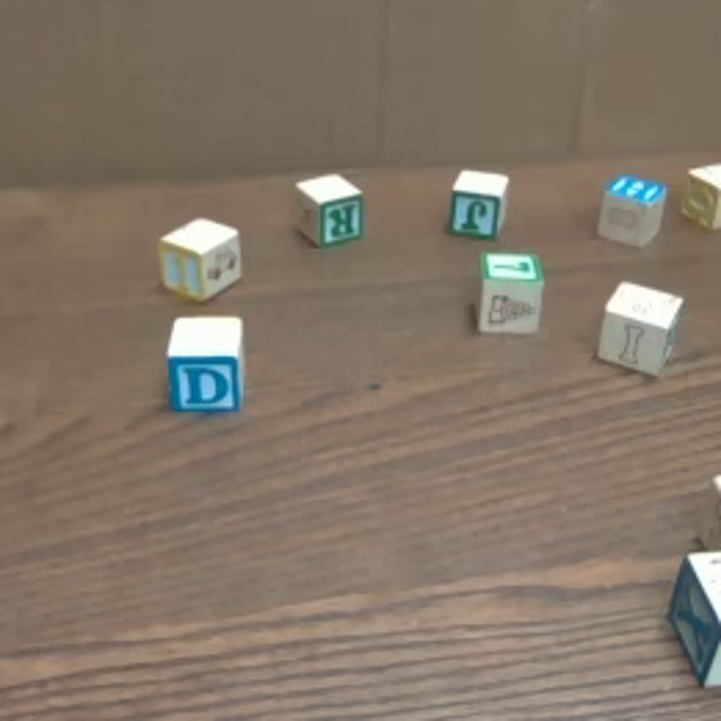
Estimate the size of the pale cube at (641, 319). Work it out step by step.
True size: about 3.7 cm
Edges: (630, 366), (649, 291)
Size in pixels = sqrt((649 - 630)^2 + (366 - 291)^2) = 77 px
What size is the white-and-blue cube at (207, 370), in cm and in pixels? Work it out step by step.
True size: about 3.9 cm
Edges: (207, 319), (207, 410)
Size in pixels = 410 - 319 = 91 px
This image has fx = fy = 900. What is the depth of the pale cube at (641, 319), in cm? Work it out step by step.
Depth = focal length * true size / size in pixels = 900 * 3.7 / 77 = 43.2 cm
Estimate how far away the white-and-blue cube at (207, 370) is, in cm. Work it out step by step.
Depth = focal length * true size / size in pixels = 900 * 3.9 / 91 = 38.6 cm
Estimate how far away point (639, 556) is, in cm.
32.7
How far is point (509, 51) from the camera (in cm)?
61.6
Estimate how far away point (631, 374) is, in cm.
42.7
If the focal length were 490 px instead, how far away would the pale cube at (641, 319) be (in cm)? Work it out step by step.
Depth = focal length * true size / size in pixels = 490 * 3.7 / 77 = 23.5 cm
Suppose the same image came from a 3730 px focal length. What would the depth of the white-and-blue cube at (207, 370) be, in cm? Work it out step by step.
Depth = focal length * true size / size in pixels = 3730 * 3.9 / 91 = 159.9 cm
